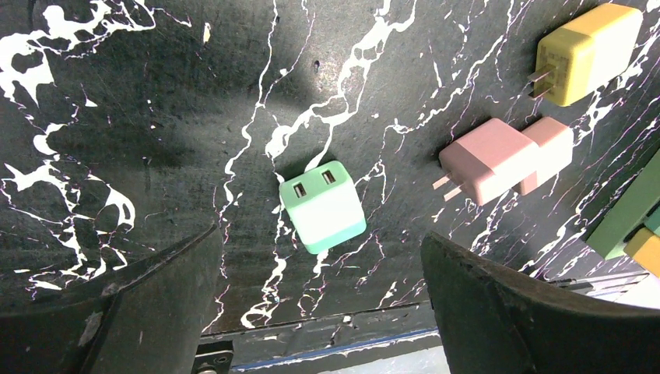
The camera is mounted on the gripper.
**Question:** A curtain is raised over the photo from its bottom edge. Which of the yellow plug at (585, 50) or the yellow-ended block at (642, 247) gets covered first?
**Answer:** The yellow-ended block.

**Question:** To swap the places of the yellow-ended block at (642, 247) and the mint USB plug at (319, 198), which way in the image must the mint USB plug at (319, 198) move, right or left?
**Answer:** Right.

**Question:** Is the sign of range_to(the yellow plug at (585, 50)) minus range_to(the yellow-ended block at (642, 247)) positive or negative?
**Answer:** Negative.

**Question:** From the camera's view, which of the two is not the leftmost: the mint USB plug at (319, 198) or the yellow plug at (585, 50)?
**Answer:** The yellow plug.

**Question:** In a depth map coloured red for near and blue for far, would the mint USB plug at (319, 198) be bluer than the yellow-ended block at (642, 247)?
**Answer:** No.

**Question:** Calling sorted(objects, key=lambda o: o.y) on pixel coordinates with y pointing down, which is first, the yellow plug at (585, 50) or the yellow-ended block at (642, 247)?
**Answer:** The yellow plug.

